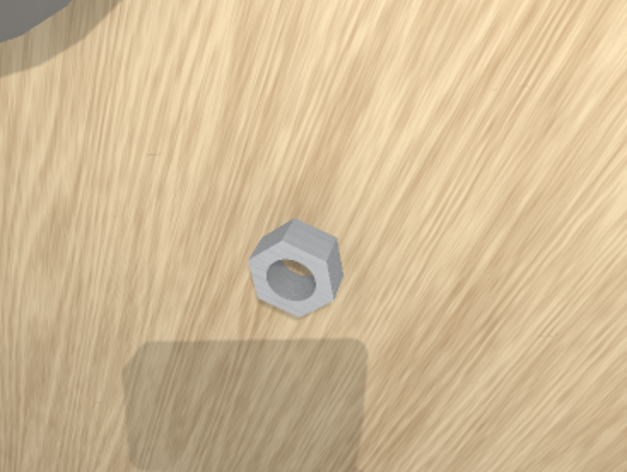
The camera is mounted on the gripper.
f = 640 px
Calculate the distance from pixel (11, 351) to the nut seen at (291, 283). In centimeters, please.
approx. 18.6 cm

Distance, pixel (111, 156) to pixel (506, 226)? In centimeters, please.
approx. 15.8 cm

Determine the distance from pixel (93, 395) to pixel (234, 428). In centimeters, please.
approx. 8.3 cm

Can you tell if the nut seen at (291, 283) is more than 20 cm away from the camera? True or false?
true

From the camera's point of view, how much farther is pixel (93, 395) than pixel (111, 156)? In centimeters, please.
approx. 9.5 cm

